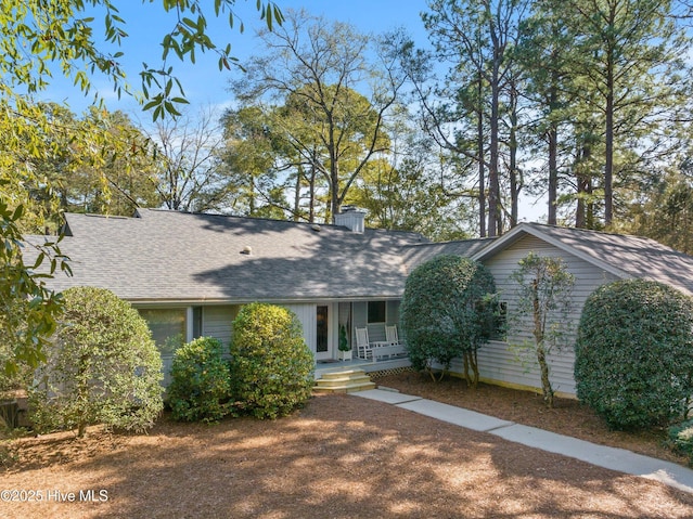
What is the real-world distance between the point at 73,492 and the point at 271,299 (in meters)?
6.10

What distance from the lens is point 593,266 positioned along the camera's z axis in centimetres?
1033

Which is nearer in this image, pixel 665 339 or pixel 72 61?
pixel 72 61

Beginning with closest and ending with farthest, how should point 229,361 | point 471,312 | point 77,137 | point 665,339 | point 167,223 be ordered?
point 77,137 < point 665,339 < point 229,361 < point 471,312 < point 167,223

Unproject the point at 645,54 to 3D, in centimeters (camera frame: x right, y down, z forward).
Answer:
(1182, -810, 1795)

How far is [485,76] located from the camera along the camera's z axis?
22929 millimetres

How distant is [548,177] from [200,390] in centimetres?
2283

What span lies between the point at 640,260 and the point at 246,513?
1015 centimetres

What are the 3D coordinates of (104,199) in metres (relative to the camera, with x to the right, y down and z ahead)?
(-2.77, -0.68, 5.19)

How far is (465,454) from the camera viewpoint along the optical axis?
734 cm

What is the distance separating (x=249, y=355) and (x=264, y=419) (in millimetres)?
1334

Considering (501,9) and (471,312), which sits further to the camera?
(501,9)

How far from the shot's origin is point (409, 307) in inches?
473

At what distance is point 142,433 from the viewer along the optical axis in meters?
8.48

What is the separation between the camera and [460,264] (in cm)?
1174

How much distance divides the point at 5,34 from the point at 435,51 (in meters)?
22.9

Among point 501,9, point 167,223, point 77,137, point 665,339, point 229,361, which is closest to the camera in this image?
point 77,137

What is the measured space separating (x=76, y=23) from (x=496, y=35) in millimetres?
23018

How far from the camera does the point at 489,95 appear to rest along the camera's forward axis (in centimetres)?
2388

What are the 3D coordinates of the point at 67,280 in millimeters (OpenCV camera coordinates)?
(-5897, 435, 9602)

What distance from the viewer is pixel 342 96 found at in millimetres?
26264

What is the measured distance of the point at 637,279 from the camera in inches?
348

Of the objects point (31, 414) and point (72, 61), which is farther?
point (31, 414)
